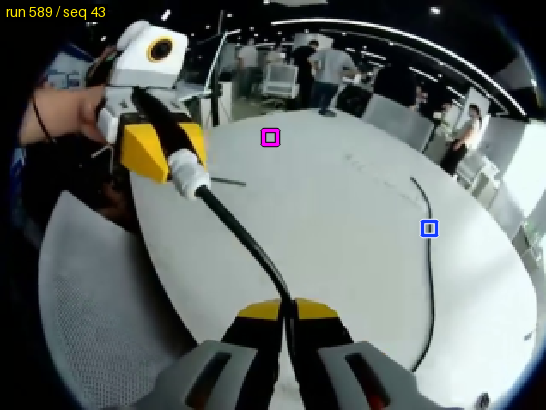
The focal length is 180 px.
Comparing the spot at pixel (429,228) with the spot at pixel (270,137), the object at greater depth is the spot at pixel (270,137).
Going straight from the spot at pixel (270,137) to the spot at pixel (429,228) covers 56.5 centimetres.
